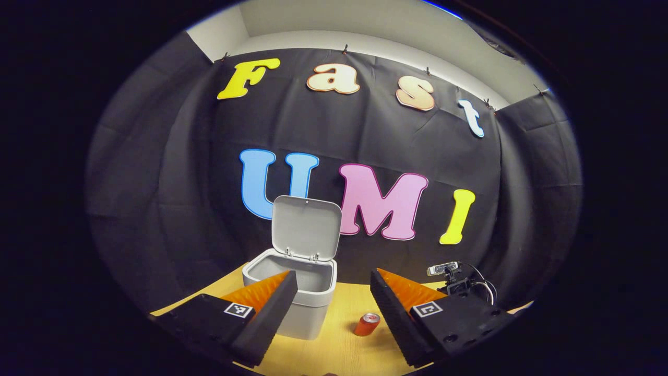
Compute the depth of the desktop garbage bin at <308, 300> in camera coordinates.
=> 26.8 cm
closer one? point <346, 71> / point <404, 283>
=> Point <404, 283>
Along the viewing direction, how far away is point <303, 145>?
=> 60.7 cm
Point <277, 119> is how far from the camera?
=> 58.7 cm
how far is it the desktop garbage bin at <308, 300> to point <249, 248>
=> 57.8 cm
